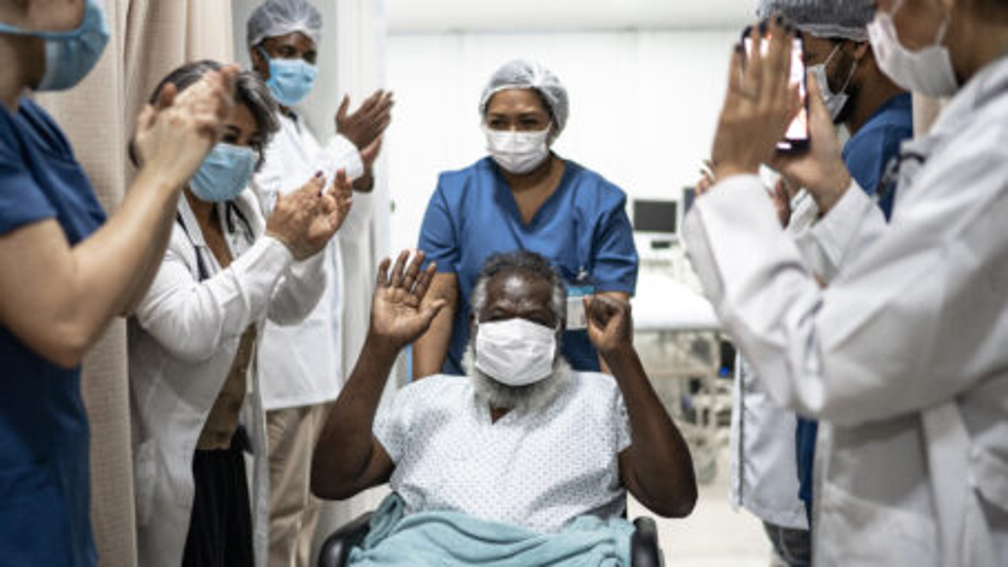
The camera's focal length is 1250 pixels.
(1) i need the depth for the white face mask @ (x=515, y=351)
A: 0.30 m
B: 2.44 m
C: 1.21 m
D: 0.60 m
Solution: B
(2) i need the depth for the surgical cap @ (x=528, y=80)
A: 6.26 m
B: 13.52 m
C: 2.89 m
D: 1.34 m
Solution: C
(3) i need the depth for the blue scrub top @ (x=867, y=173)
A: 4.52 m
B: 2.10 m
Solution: B
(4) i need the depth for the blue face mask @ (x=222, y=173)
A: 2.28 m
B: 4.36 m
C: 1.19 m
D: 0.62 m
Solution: A
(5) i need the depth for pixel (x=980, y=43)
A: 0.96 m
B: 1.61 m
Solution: B
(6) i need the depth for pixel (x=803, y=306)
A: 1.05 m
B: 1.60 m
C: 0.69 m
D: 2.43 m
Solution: B
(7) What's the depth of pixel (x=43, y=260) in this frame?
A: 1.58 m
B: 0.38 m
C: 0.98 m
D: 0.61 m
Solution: A
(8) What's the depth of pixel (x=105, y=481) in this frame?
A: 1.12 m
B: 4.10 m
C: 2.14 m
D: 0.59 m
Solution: C
